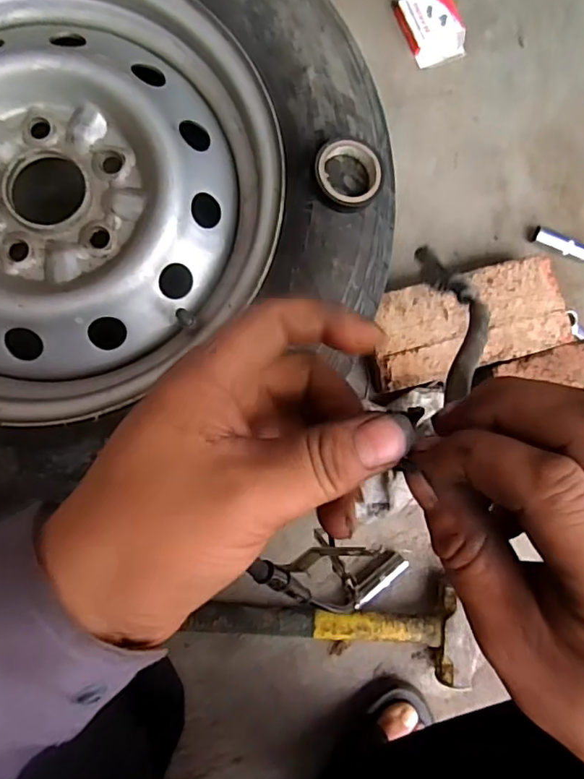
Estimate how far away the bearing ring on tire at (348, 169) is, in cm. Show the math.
Opposite edges: (348, 139), (348, 208)
Actual size: about 5.7 cm
Apparent size = 208 - 139 = 69 px
Focal length: about 550 px
Distance from the camera = focal length * actual size / apparent size = 550 * 5.7 / 69 = 45.4 cm
